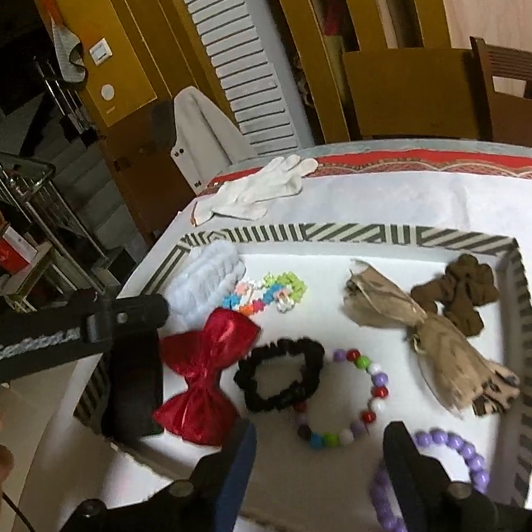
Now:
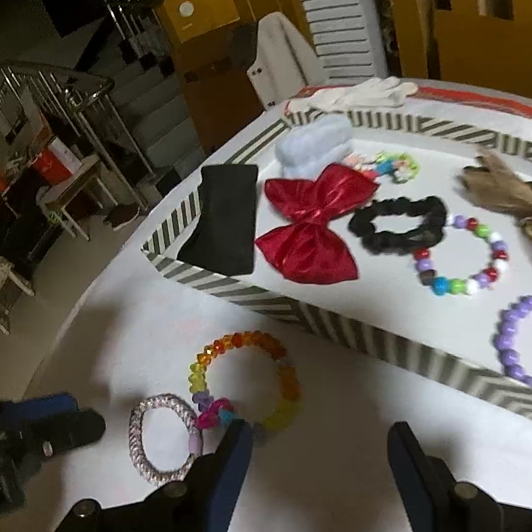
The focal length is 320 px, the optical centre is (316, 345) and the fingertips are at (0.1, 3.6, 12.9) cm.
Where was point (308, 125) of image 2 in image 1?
[198, 255]
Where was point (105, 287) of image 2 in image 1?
[54, 443]
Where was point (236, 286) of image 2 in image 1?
[148, 456]
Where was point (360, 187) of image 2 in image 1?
[242, 334]
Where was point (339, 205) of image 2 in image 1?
[223, 361]
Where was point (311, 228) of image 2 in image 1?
[200, 393]
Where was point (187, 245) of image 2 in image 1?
[105, 416]
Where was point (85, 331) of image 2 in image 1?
[48, 478]
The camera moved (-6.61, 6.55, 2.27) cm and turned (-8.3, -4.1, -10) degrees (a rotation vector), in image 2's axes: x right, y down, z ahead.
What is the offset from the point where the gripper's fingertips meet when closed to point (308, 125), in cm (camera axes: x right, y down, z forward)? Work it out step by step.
Same point in image 1: (198, 255)
Lens distortion: too large to triangulate
Depth ≈ 22.9 cm
Right of the camera ≈ -0.7 cm
Down from the camera ≈ -19.0 cm
Offset = (right, down, depth) − fingertips = (-0.7, -19.0, 22.9) − (0.1, 3.6, 12.9) = (-0.8, -22.6, 10.0) cm
Would the fingertips close on that exact spot? no
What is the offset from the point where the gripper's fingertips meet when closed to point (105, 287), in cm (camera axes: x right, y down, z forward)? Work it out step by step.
Same point in image 1: (54, 443)
Lens distortion: too large to triangulate
Depth ≈ 26.5 cm
Right of the camera ≈ -21.1 cm
Down from the camera ≈ -5.8 cm
Offset = (right, down, depth) − fingertips = (-21.1, -5.8, 26.5) − (0.1, 3.6, 12.9) = (-21.2, -9.4, 13.6) cm
Would the fingertips close on that exact spot? no
